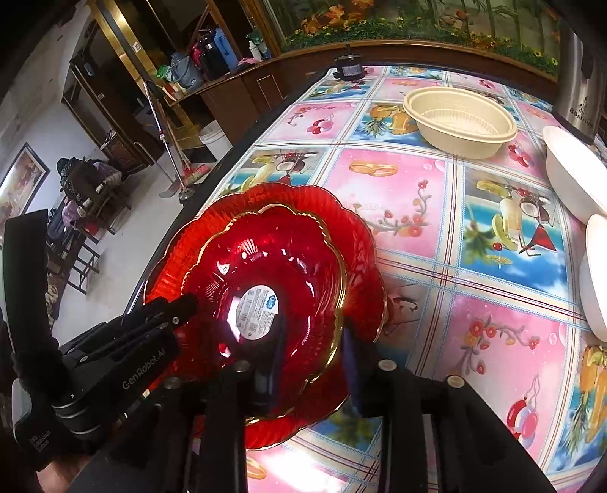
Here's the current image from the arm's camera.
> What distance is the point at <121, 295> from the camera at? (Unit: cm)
148.6 centimetres.
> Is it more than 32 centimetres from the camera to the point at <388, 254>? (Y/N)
N.
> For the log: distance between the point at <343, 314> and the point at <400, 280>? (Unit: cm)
6.9 centimetres.
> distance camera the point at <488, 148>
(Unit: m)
0.169 metres.
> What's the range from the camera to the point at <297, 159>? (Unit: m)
0.278 metres.
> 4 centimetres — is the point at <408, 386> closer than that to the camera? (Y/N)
N.
